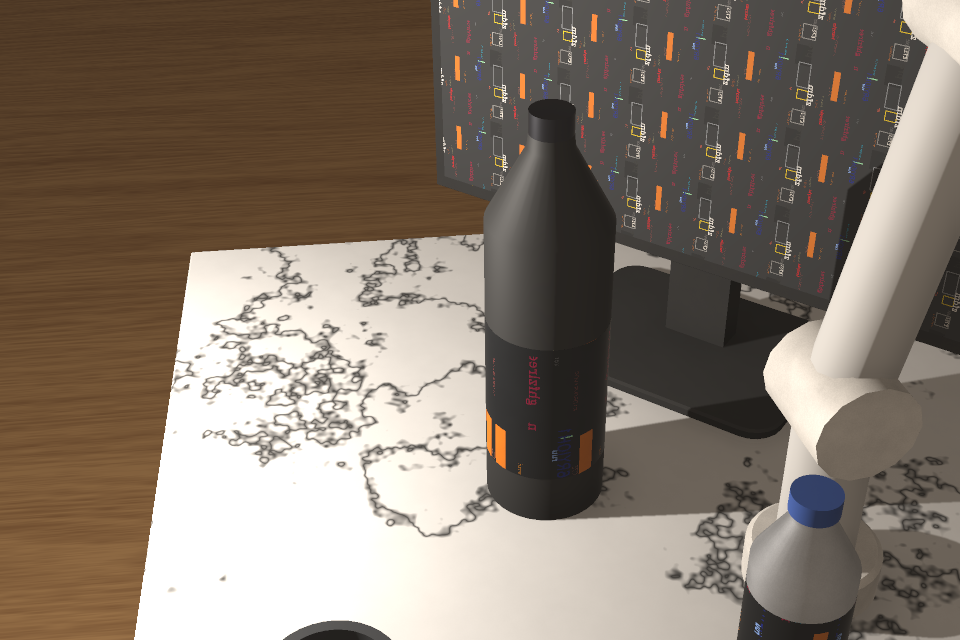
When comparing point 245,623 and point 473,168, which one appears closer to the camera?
point 245,623

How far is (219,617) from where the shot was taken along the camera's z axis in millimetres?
904

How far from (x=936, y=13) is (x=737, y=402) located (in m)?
0.440

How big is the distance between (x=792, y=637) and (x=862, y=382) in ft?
0.511

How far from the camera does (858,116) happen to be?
946mm

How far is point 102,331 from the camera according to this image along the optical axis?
2.228m

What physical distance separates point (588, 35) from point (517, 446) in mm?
334

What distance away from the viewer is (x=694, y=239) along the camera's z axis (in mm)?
1082

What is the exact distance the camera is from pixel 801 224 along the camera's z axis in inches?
40.04

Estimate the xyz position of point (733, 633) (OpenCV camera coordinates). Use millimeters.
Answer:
(169, 209, 886)

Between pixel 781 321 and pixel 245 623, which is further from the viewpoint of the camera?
pixel 781 321

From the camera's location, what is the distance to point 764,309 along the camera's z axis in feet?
3.868

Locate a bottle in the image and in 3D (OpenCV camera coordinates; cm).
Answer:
[802, 570], at (18.1, 14.0, 74.4)

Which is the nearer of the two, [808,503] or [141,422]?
[808,503]

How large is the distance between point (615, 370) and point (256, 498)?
1.035ft

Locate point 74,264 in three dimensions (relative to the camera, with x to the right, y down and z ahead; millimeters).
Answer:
(-733, -100, 2401)

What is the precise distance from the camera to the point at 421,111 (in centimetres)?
289.2

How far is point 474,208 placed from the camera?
254.7 centimetres
